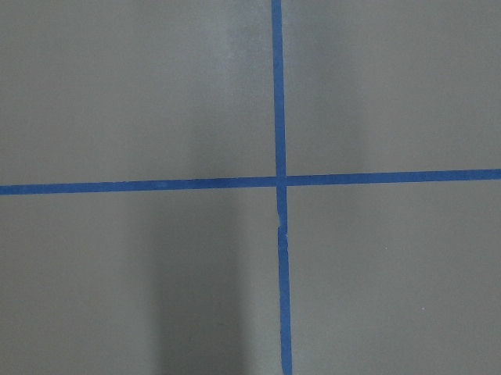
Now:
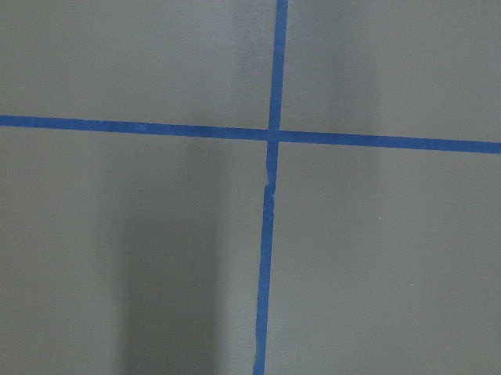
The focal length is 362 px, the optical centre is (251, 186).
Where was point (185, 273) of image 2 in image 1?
[212, 313]
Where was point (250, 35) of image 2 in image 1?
[252, 94]
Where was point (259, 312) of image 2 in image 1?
[283, 344]
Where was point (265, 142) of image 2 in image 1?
[274, 188]
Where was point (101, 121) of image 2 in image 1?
[127, 182]
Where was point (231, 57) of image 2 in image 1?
[237, 115]
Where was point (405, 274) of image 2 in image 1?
[416, 298]
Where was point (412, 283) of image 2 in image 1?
[422, 307]
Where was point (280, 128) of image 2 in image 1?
[286, 174]
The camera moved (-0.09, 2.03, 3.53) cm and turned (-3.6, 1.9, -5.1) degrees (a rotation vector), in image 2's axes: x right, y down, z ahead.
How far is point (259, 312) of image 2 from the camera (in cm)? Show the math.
Match in image 1: (283, 344)
Lens distortion: small
Without the rotation = (283, 344) rotated by (3.6, -1.9, 5.1) degrees = (258, 319)
Parallax in y = 319 - 312 = 7 px, too small to triangulate
Depth ~ 32.5 cm
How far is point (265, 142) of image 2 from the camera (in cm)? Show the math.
Match in image 1: (274, 188)
Lens distortion: small
Without the rotation = (274, 188) rotated by (3.6, -1.9, 5.1) degrees = (263, 167)
Parallax in y = 167 - 142 = 25 px
Pixels from centre = 167 - 186 = -19 px
Depth = (focal length * move down - pixels from centre * move ahead) / parallax = (362 * 2.03 - (-19) * 3.53) / 25 = (734.86 - (-67.07)) / 25 = 801.93 / 25 = 32.1 cm
